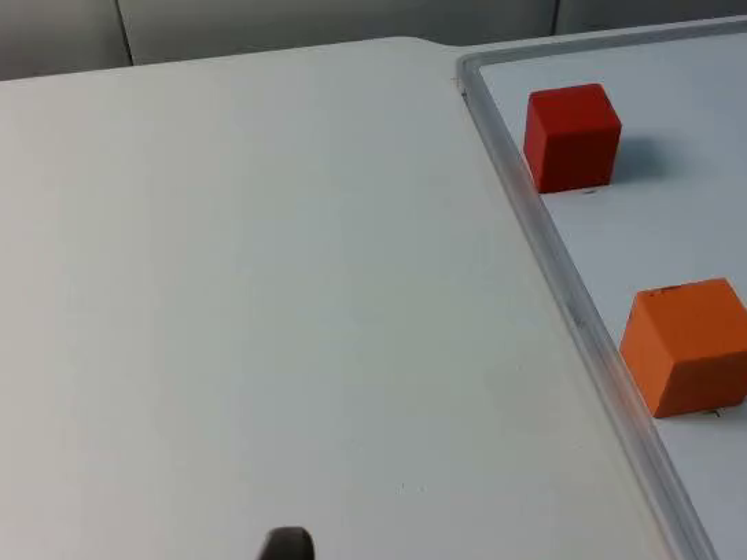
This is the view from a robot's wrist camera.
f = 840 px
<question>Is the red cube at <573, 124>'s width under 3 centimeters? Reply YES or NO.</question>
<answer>NO</answer>
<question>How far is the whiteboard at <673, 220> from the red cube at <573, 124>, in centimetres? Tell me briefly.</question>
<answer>Roughly 9.2 centimeters.</answer>
